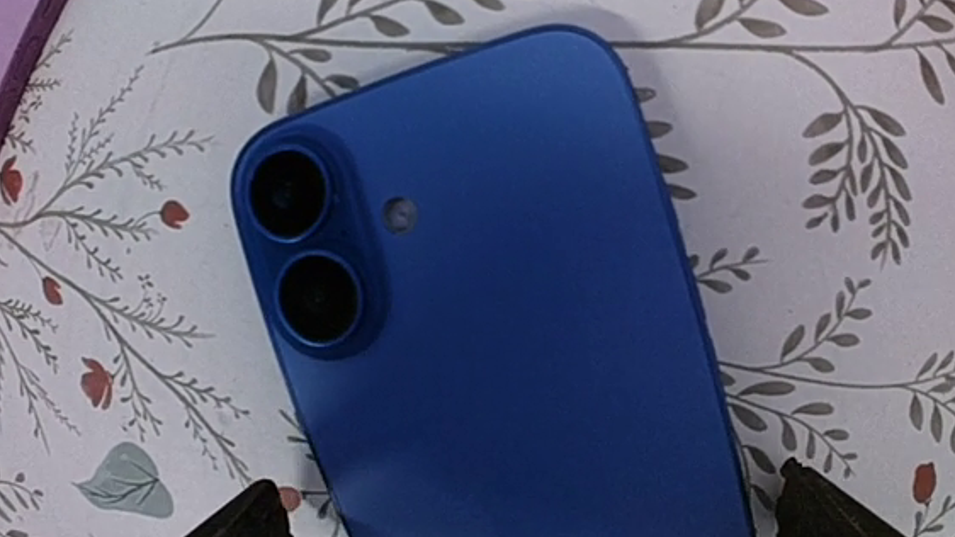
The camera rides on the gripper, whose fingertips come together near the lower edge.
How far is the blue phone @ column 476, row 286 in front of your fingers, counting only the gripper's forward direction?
1.5cm
